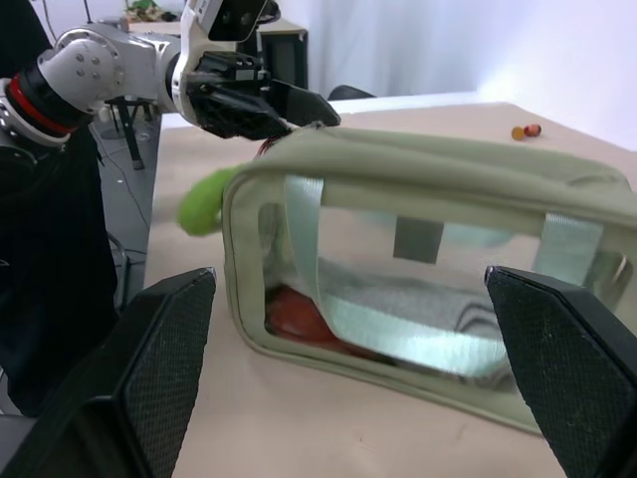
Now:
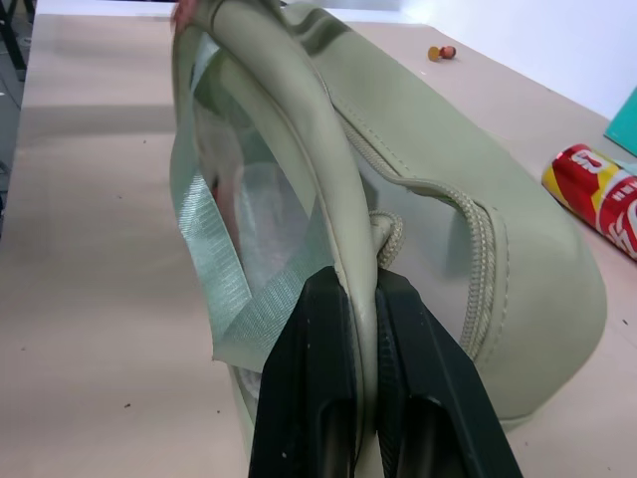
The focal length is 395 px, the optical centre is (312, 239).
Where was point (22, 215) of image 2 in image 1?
hidden
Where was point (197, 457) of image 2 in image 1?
out of view
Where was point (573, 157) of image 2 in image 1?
out of view
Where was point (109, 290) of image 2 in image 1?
[228, 395]
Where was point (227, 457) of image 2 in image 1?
out of view
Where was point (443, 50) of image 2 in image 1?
[527, 129]
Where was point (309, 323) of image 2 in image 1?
on the gripper
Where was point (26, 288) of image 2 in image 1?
hidden
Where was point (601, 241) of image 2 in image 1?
out of view
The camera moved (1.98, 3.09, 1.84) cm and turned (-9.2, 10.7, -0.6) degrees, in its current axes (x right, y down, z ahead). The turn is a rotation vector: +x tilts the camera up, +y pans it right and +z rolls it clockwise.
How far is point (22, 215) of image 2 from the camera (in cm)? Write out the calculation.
In image 1: hidden, so can't triangulate
Depth by eye ≈ 28.7 cm
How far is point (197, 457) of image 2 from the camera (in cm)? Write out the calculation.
In image 1: out of view, so can't triangulate
Depth by eye ≈ 18.5 cm
